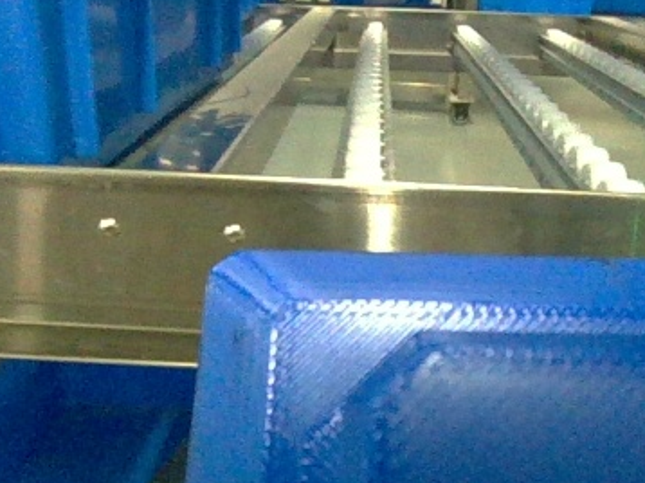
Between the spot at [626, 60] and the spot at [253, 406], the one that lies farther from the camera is the spot at [626, 60].
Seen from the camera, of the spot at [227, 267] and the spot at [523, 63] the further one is the spot at [523, 63].
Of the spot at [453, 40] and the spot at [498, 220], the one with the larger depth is the spot at [453, 40].
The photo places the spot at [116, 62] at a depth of 16.2 in.
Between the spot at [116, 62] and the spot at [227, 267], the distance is 14.5 in.
